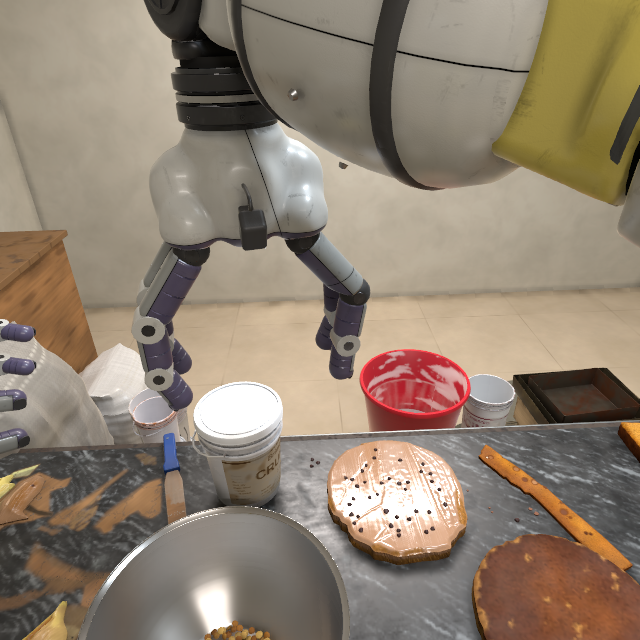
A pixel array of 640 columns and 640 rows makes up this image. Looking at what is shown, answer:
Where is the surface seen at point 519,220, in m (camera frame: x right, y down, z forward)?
(1.278, -0.637, 3.088)

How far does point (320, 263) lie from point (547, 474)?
58.1 cm

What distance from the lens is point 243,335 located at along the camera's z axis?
9.611ft

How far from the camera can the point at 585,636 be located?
1.776 ft

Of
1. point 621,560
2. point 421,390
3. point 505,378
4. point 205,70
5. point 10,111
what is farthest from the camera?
point 10,111

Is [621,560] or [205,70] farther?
[621,560]

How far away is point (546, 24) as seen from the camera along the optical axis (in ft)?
0.562

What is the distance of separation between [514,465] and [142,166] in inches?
106.87

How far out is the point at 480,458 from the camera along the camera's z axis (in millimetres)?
799

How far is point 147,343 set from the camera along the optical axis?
42.7 cm

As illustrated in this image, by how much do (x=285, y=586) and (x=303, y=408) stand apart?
5.758 ft

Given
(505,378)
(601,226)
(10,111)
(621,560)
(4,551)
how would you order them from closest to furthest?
(621,560), (4,551), (505,378), (10,111), (601,226)

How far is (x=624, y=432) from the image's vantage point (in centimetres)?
82.5

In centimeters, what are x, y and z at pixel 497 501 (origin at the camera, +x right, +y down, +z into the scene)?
(26.8, 27.4, 72.9)

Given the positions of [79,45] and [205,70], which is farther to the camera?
[79,45]

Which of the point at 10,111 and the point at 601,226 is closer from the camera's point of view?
the point at 10,111

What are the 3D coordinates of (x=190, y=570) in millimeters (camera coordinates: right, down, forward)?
(-156, 302, 582)

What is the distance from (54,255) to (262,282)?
1.436m

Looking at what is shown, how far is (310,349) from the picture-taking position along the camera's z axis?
2777mm

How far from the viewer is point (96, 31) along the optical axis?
2.494 m

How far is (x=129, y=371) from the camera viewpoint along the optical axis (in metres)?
1.984

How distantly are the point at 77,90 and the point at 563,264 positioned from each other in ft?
10.347

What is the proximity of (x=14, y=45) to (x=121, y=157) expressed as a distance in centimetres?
71.5
